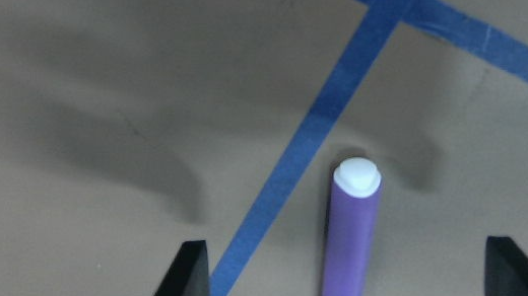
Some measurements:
Input: Need the vertical delta between the gripper's pointing axis and the pen at (347,241) in end-effector coordinates. Measure in inches. Digits only. Positive means up.
Output: 0.1
